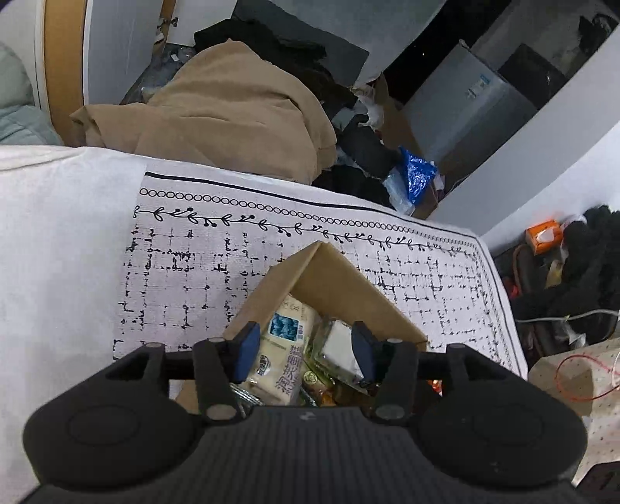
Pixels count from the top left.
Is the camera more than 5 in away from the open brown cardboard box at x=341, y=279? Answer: Yes.
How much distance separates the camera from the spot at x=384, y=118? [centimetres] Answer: Roughly 152.2 cm.
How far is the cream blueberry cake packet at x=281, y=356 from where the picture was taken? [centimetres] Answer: It's about 21.9 cm away.
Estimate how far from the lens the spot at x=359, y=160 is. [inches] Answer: Maybe 48.3 in.
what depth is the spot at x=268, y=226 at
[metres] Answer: Somewhere near 0.346 m.
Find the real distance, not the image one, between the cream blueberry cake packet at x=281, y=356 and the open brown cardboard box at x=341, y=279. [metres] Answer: approx 0.087 m
